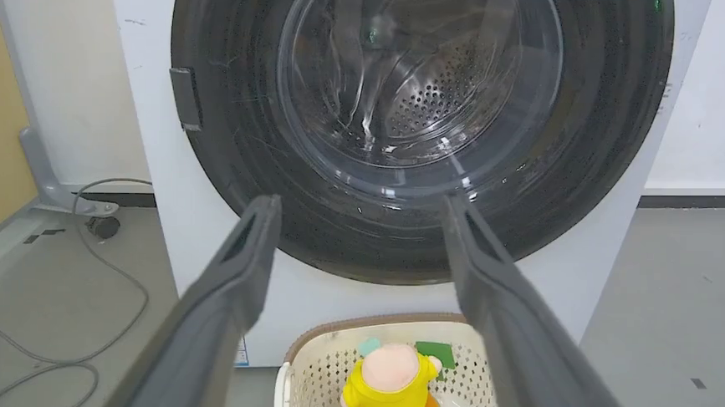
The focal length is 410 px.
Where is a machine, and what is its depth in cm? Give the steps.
Pixel: (400, 49)
Edges: (140, 129), (663, 129)
Size in pixels = 663 - 140 = 523 px
Actual size ≈ 60.3 cm
Distance = focal length * actual size / size in pixels = 410 * 60.3 / 523 = 47.3 cm
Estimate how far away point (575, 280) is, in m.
0.587
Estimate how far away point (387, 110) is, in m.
0.505
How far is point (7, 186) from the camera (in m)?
0.908
